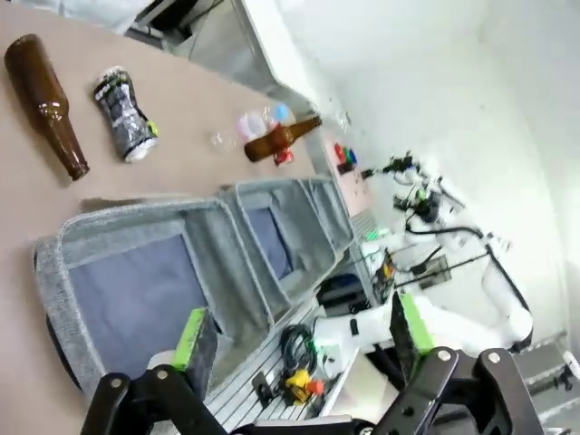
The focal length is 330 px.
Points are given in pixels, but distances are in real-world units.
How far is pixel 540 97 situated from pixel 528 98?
22.3 centimetres

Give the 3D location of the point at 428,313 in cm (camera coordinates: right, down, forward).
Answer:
(39.3, 25.9, 86.3)

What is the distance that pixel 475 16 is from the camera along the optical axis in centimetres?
247.5

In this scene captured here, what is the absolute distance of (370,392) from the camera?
1.09 metres

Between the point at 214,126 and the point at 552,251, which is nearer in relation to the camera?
the point at 214,126

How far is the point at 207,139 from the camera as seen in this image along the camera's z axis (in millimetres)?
635

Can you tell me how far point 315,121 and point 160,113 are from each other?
34.1cm

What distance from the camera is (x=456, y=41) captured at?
2.93 meters

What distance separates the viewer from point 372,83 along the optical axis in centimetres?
338.7

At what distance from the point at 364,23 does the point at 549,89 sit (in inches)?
71.08

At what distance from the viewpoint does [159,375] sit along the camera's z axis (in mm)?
94

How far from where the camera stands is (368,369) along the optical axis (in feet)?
3.90

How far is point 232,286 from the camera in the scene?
48.6 cm

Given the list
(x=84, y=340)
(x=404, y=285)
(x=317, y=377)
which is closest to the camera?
(x=84, y=340)

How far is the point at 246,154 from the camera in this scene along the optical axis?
2.521ft

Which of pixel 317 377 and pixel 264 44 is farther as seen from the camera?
pixel 264 44

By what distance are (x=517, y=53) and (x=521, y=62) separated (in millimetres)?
96

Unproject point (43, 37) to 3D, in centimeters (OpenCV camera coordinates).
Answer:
(-34.7, -26.0, 31.1)

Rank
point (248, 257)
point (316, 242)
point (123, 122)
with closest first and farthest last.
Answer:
point (123, 122)
point (248, 257)
point (316, 242)

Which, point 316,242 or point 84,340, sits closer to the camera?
point 84,340

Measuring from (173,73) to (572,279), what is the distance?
4.04 metres

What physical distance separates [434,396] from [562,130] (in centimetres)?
335.4

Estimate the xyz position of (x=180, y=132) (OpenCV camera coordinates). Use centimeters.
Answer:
(-20.0, -16.4, 55.9)
